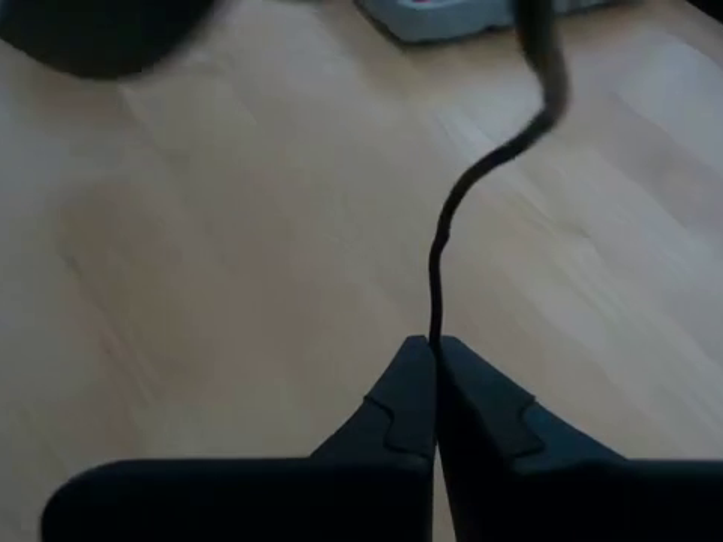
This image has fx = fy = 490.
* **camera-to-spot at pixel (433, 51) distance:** 10 in.
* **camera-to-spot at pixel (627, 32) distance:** 11 in.
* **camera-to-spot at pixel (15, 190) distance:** 7 in.
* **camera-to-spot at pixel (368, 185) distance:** 8 in.
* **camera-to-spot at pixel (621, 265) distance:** 7 in.
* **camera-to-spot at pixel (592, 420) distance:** 6 in.
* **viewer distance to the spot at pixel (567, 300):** 7 in.
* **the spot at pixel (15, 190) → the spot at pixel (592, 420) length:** 9 in.
